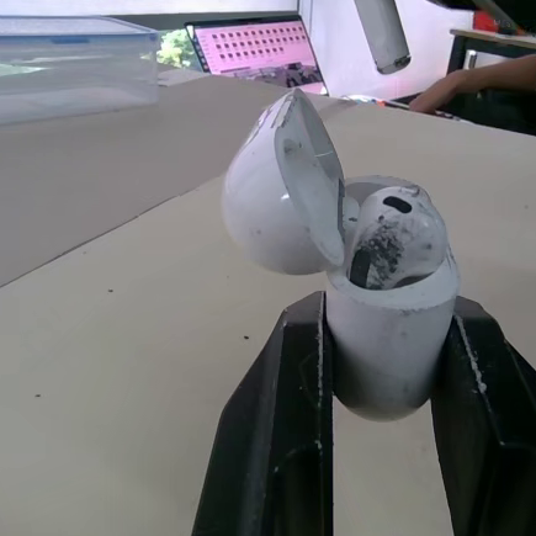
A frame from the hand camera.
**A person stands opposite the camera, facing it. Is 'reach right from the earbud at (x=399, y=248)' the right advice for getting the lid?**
yes

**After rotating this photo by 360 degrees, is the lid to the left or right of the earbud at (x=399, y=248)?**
left

